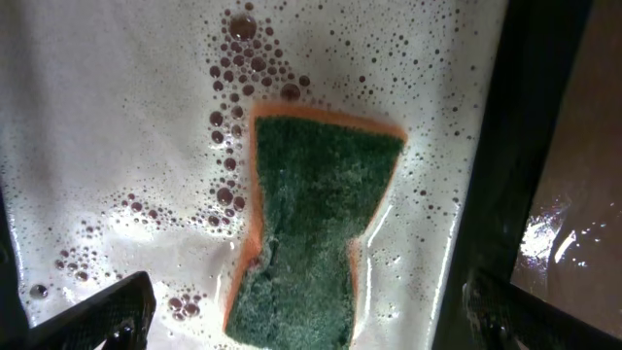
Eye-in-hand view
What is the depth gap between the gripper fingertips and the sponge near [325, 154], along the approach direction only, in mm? 34 millimeters forward.
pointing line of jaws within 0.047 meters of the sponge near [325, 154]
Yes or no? yes
